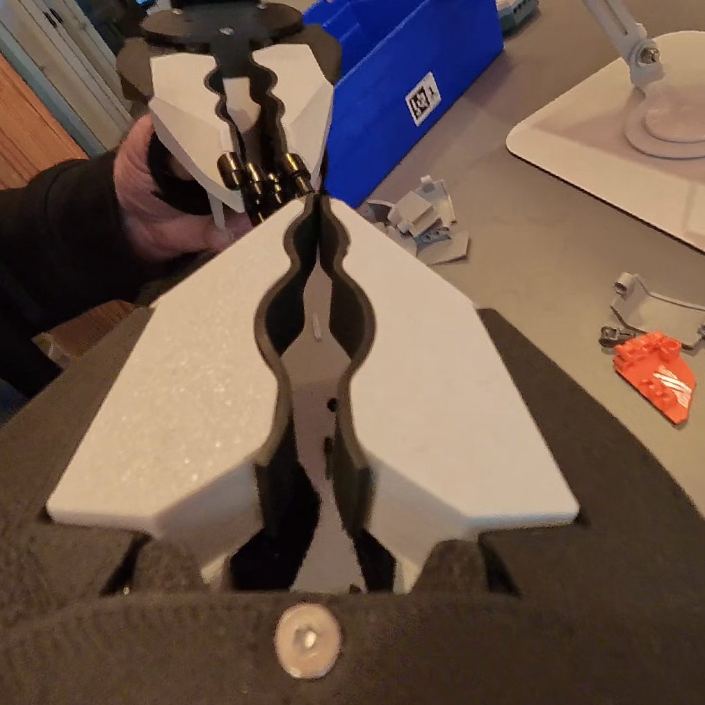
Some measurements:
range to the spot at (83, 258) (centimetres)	34
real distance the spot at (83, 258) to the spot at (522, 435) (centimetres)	34
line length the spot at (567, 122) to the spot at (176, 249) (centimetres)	30
